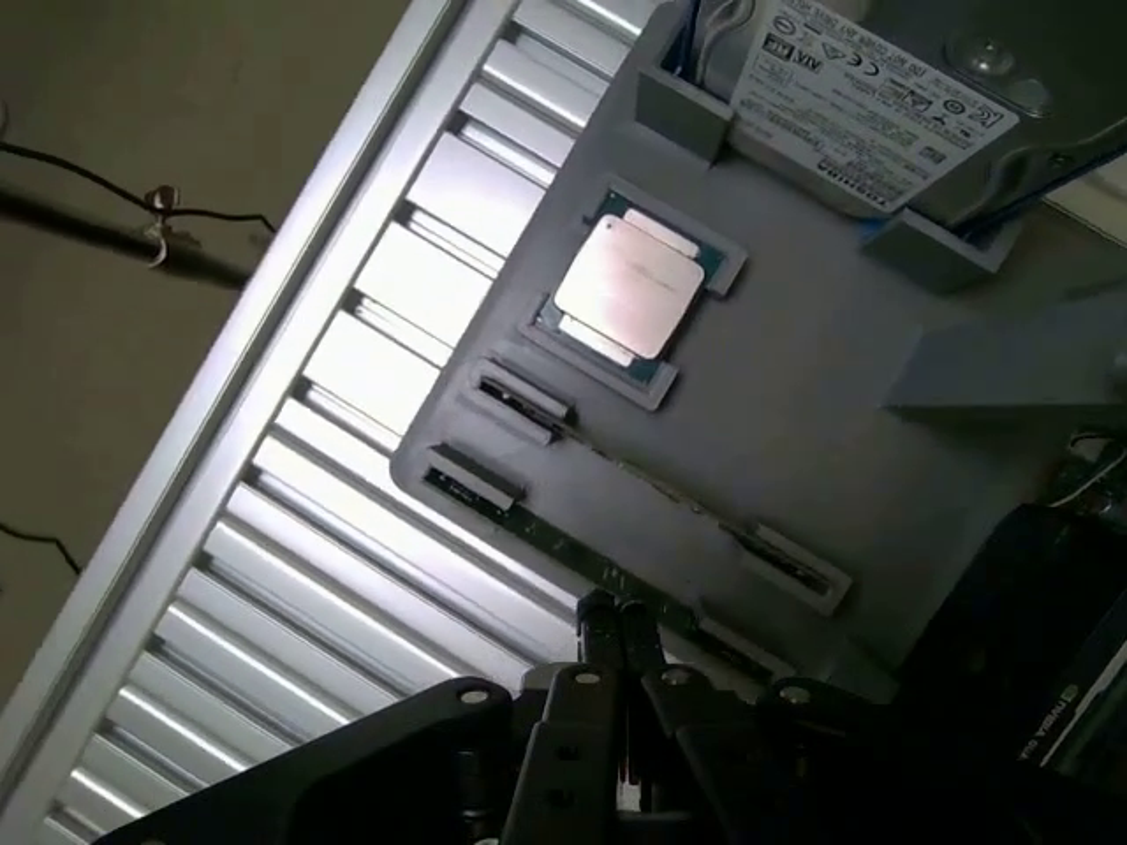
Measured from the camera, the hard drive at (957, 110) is 16 centimetres away.
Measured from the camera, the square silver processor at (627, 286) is 24 centimetres away.
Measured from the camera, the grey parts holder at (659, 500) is 25 centimetres away.
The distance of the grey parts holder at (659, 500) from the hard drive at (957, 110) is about 15 centimetres.
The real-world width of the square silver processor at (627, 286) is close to 4 centimetres.
